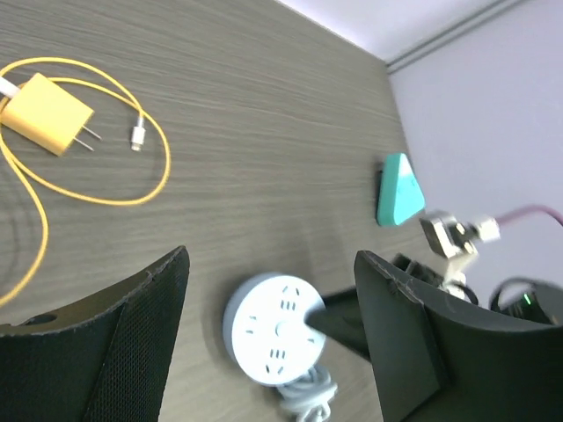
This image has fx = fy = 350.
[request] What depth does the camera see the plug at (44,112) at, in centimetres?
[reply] Its depth is about 23.9 centimetres.
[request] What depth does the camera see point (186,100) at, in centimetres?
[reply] Its depth is about 36.2 centimetres.
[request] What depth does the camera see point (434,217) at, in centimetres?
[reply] Its depth is about 34.1 centimetres.
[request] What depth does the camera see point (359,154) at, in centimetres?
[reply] Its depth is about 60.0 centimetres.
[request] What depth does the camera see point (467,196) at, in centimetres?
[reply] Its depth is about 73.5 centimetres.
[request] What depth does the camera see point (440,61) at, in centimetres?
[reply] Its depth is about 75.7 centimetres.
